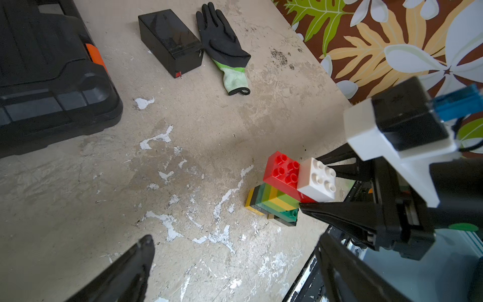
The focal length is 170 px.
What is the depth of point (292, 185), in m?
0.183
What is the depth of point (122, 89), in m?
0.284
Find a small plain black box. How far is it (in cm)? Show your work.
Pixel: (171, 42)
Edges: (153, 54), (186, 26)
Apparent size = √((186 - 153)² + (54 - 26)²) = 43 px
Physical size ≈ 7.9 cm
Distance = focal length · physical size / apparent size = 170 · 7.9 / 43 = 31.2 cm
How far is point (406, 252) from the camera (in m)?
0.150
